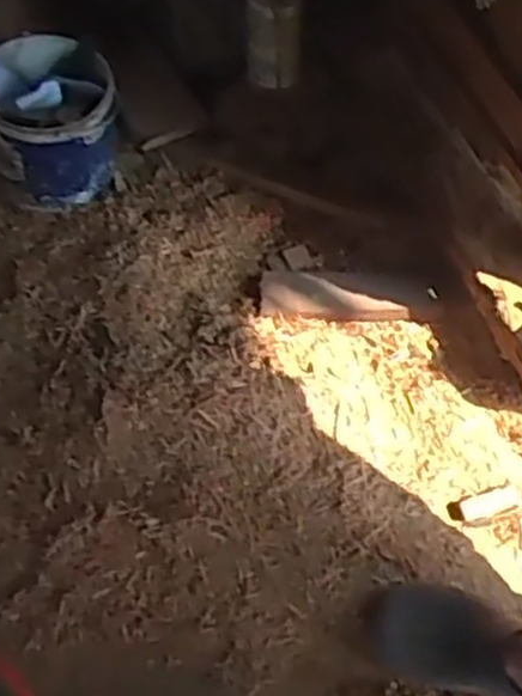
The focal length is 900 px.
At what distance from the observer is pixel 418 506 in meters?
1.122

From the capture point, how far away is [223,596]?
3.549 ft

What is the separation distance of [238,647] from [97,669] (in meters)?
0.160

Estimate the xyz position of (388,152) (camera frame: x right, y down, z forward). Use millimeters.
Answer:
(193, -297, 1340)

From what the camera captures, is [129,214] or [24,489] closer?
[24,489]

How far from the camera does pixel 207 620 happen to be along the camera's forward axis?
3.512ft

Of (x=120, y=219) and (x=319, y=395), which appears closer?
(x=319, y=395)

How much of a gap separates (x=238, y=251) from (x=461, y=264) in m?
0.337

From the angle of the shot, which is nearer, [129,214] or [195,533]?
[195,533]

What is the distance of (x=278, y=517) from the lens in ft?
3.719

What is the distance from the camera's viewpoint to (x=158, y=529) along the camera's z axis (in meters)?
1.130

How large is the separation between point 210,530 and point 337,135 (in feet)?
2.042

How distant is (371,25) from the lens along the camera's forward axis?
147.1 cm

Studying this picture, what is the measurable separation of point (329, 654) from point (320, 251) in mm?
573

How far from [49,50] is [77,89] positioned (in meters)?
0.081

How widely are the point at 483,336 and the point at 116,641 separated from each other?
60.0 centimetres

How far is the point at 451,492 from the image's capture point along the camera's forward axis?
1.120 metres

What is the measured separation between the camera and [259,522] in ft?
3.712

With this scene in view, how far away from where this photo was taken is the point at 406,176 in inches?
51.63

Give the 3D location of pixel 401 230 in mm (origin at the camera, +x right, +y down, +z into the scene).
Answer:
(206, -173, 1296)

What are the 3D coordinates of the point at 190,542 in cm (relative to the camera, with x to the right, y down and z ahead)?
(-8.4, 23.5, 111.8)
